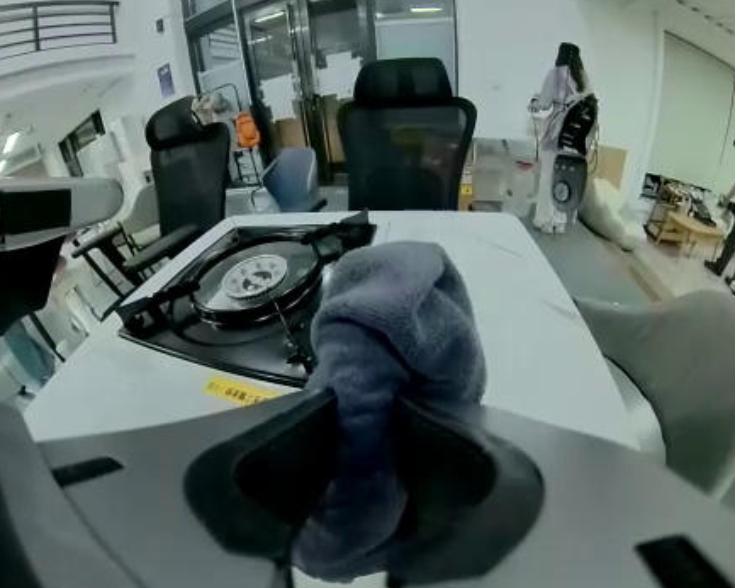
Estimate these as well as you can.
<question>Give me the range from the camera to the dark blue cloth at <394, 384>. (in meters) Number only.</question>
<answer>0.095</answer>
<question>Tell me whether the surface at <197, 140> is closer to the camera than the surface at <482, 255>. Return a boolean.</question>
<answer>False</answer>
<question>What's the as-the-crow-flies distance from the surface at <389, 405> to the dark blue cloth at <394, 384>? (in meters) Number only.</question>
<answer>0.008</answer>
